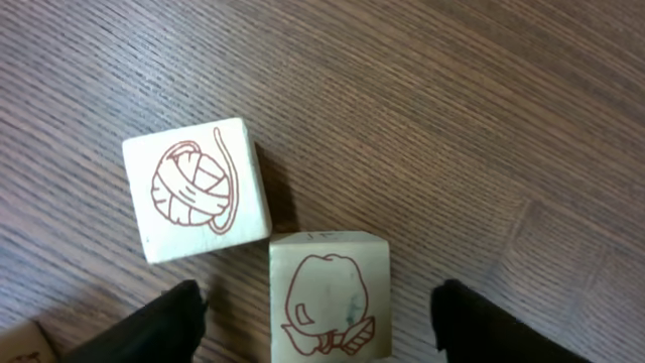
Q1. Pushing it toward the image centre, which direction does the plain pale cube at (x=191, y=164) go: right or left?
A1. right

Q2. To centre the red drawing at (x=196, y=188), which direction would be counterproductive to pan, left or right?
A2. right

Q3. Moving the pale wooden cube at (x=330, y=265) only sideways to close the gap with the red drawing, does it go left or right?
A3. left

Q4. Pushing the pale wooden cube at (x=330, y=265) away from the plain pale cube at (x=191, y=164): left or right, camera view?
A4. right

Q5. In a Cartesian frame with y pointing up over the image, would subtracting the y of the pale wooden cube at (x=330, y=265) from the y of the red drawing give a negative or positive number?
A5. positive

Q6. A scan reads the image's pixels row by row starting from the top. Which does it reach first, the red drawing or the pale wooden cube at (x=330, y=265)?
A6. the red drawing

